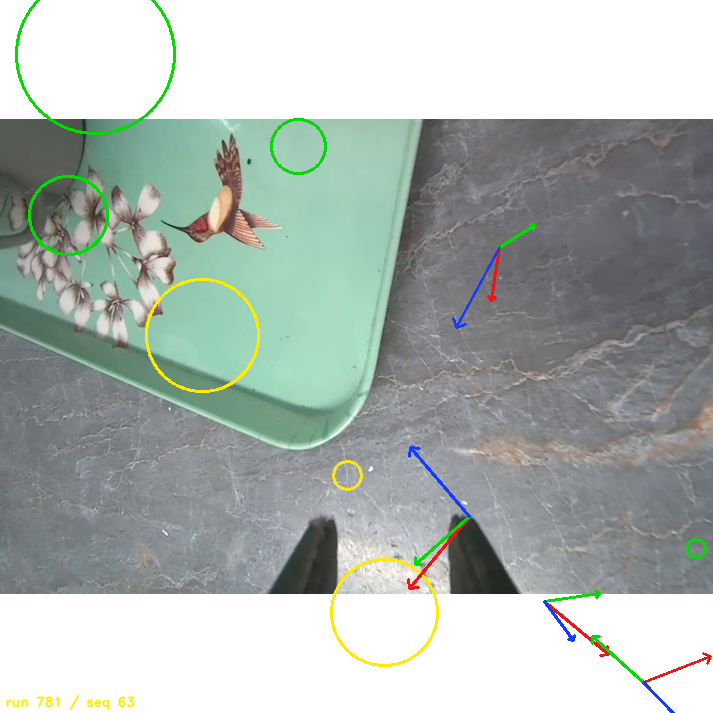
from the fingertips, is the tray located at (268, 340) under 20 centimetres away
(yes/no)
yes
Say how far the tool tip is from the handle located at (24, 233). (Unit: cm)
Something like 33.1 centimetres.
